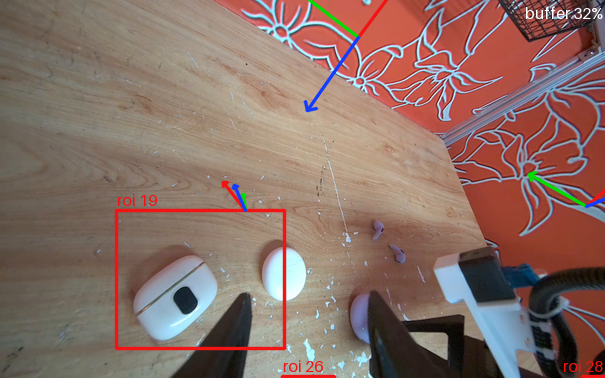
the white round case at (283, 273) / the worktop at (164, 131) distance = 7.6 inches
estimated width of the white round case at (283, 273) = 1.9 inches
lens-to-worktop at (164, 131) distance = 9.0 inches
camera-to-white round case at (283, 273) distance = 8.6 inches
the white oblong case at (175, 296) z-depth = 6.4 inches
